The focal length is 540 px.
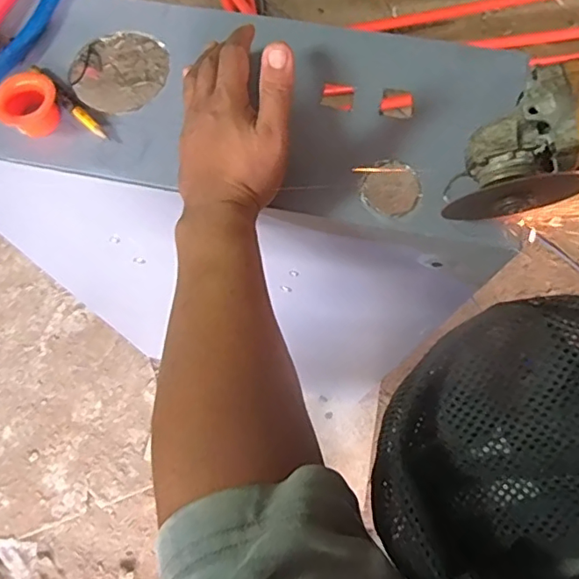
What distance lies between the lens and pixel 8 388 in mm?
1381

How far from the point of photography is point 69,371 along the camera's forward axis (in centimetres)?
138.6

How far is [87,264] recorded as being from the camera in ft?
2.367

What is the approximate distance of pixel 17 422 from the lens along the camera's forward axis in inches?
53.60

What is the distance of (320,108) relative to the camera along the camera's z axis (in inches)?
18.86

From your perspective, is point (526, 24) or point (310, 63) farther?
point (526, 24)

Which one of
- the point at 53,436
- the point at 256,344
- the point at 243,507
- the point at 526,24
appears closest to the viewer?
the point at 243,507

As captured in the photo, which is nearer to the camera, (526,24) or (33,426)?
(33,426)

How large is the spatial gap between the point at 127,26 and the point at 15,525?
4.072ft

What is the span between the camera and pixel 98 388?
54.93 inches

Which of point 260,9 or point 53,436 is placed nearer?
point 53,436

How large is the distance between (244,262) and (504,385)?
6.78 inches

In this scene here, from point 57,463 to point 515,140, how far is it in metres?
1.310

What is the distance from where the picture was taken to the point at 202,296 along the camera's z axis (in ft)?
1.107

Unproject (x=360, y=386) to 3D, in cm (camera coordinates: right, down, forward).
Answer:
(18.1, 24.5, 140.3)

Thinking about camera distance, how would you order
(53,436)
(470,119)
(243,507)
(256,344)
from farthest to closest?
(53,436) > (470,119) > (256,344) > (243,507)

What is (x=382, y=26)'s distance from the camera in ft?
5.671

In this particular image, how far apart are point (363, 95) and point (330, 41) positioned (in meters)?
0.066

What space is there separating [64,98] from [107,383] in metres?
1.057

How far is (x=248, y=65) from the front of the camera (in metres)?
0.405

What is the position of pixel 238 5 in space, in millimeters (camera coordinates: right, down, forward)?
(-172, -953, 1753)

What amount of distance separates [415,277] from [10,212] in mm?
450

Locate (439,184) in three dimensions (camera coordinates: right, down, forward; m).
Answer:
(0.126, -0.089, 0.457)
